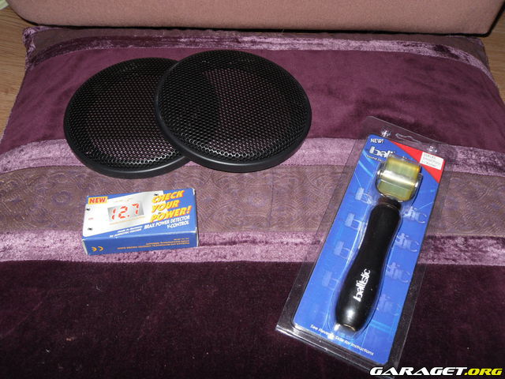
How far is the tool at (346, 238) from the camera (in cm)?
46.7
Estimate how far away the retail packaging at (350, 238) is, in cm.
46.7
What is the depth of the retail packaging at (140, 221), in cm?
45.7
